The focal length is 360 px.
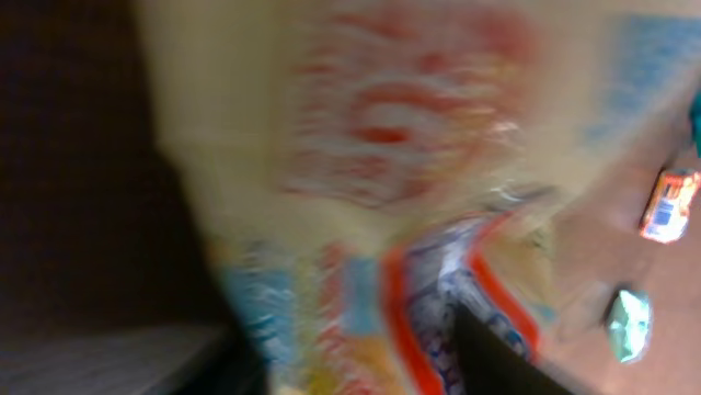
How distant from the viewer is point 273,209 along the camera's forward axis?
86 millimetres

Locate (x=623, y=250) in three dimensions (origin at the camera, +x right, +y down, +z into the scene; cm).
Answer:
(29.4, 5.8, 37.4)

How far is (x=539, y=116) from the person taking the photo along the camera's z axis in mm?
164

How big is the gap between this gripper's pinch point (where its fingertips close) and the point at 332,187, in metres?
0.037

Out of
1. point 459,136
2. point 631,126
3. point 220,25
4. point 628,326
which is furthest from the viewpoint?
point 628,326

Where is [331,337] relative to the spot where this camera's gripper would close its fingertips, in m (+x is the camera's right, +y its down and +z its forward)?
(-0.004, 0.006, 0.008)

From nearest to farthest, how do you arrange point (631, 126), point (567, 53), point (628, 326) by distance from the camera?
point (567, 53), point (631, 126), point (628, 326)

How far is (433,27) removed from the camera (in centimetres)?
10.1

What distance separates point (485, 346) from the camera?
65 mm

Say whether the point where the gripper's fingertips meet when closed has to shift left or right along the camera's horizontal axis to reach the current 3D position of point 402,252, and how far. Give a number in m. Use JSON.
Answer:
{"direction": "right", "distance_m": 0.019}

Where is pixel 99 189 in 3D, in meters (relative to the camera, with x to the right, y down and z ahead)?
(-0.045, -0.001, 0.064)

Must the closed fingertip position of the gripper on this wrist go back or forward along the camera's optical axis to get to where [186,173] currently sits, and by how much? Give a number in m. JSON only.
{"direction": "back", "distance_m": 0.023}

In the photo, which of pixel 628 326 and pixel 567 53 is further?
pixel 628 326

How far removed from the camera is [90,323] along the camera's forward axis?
69 millimetres

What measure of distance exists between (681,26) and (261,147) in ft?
1.072

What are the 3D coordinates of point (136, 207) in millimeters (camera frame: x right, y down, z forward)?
(-41, 2, 68)

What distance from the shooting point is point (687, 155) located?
0.381 meters

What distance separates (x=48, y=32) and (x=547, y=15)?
6.19 inches

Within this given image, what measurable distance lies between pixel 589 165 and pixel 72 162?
0.929 feet

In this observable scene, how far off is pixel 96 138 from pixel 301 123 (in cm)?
4.1

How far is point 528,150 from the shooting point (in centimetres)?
17.1

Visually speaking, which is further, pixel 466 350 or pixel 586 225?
pixel 586 225

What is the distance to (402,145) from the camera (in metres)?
0.107

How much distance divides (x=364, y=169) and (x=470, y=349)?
0.175ft

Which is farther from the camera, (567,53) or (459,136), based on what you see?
(567,53)

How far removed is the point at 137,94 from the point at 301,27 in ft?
0.118

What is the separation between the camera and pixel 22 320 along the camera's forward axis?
6.2cm
